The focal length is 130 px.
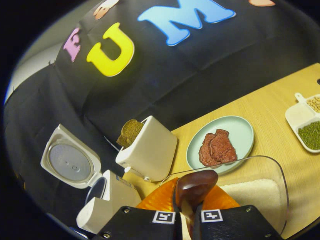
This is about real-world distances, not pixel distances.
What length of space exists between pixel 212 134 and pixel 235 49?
366 millimetres

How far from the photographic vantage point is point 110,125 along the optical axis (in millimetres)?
797

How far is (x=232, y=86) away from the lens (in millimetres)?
410

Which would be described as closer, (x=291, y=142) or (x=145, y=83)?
(x=291, y=142)

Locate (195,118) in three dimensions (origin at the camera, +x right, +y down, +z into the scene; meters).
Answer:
(0.167, -0.007, 0.568)

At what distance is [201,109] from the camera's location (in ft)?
1.730

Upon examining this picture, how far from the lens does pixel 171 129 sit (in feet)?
2.154

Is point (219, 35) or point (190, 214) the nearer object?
point (190, 214)

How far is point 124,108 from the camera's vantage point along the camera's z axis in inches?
26.78

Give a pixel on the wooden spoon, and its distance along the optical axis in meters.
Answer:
(194,187), 0.071 meters

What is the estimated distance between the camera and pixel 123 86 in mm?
606

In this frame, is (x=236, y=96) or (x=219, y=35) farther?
(x=236, y=96)

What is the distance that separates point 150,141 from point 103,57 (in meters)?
0.574

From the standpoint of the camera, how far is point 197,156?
34.5 cm

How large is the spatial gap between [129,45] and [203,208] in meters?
0.641

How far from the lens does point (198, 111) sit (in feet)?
1.770

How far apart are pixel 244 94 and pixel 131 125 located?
1.493 ft

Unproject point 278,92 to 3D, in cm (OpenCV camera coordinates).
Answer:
(38.2, -11.6, 25.6)
